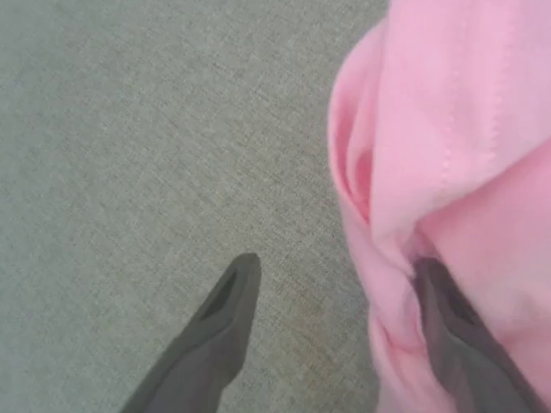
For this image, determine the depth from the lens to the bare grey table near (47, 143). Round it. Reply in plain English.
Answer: It's about 21cm away.
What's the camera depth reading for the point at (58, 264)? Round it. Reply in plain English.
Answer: That's 19cm.
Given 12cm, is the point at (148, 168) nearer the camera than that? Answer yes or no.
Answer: no
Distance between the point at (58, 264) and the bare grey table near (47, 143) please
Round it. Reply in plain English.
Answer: Best guess: 6cm.
